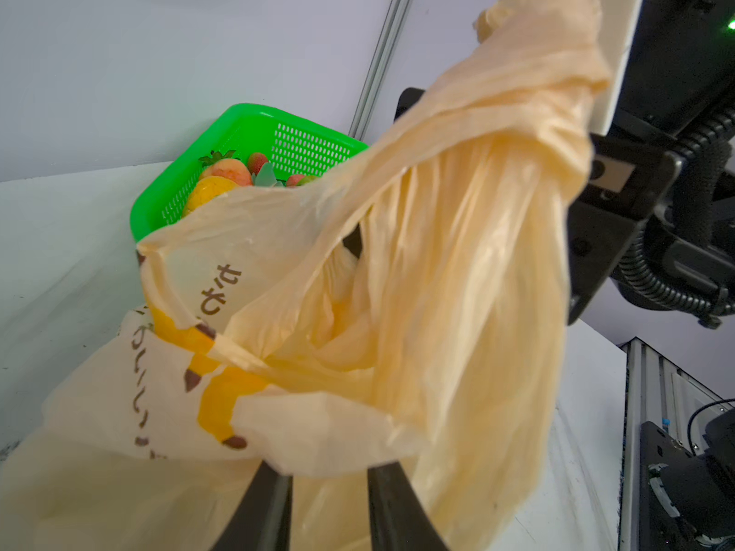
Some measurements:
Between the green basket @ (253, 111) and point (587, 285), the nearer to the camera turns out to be point (587, 285).
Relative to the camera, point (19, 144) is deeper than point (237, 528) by 268 millimeters.
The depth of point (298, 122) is 508 millimeters.
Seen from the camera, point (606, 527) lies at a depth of 347 millimeters.
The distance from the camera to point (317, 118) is 694 millimeters.
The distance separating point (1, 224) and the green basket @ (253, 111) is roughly 340 millimeters.
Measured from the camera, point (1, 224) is 287 millimeters away.
